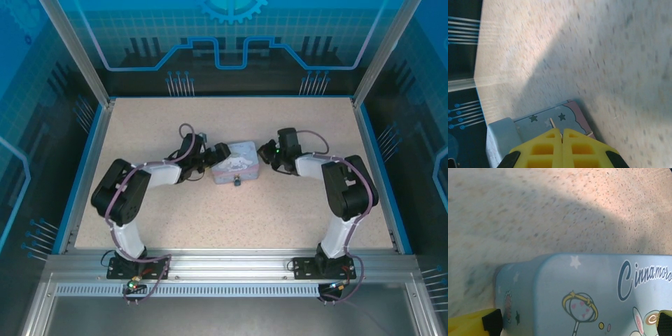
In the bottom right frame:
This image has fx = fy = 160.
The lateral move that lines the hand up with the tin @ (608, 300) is 1.7 centimetres to the right.
